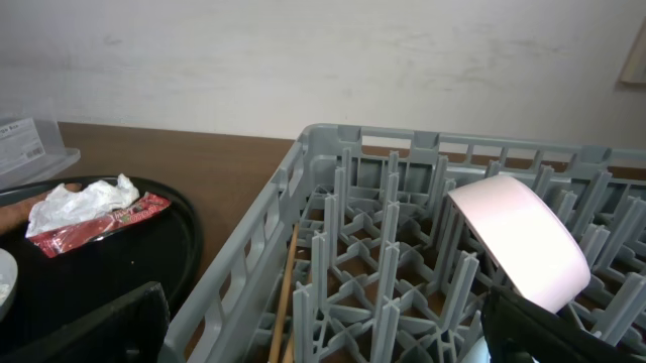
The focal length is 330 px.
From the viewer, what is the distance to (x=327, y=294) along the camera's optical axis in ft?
0.990

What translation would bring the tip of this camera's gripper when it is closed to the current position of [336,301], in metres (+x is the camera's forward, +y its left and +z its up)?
(0.198, -0.015, -0.074)

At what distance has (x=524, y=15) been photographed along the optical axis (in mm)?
495

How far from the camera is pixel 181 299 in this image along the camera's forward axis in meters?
0.300

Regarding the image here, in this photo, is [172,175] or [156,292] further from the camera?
[172,175]

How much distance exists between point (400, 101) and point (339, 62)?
12.8 centimetres

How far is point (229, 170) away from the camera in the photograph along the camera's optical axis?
0.540 meters

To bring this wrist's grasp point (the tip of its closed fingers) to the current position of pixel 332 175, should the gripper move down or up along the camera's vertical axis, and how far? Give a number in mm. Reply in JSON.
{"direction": "up", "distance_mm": 41}

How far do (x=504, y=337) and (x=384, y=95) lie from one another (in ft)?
1.786

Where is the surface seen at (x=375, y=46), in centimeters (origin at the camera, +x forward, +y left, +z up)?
(55.1, -9.4, 22.5)

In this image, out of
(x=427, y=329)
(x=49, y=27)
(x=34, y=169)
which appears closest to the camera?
(x=427, y=329)

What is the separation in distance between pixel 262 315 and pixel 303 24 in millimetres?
472

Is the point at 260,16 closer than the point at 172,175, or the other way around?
the point at 172,175

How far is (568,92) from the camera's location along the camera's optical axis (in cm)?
53.3

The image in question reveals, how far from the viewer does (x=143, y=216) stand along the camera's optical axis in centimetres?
40.5

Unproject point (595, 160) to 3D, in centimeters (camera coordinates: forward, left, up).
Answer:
(38.5, -32.6, 2.3)

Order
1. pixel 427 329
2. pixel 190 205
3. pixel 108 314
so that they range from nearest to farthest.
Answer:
pixel 108 314
pixel 427 329
pixel 190 205

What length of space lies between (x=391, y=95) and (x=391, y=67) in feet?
0.159

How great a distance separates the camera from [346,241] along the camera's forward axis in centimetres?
36.1

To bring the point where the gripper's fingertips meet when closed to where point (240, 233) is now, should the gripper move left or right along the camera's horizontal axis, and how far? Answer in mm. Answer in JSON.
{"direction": "left", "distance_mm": 57}

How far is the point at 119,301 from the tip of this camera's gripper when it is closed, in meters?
0.051

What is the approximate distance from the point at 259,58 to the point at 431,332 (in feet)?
1.695

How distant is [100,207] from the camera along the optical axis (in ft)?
1.358

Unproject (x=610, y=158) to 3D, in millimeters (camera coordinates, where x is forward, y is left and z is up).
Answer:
(381, -340, 25)

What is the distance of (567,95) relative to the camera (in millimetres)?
535

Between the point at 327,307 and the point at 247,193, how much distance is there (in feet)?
0.811
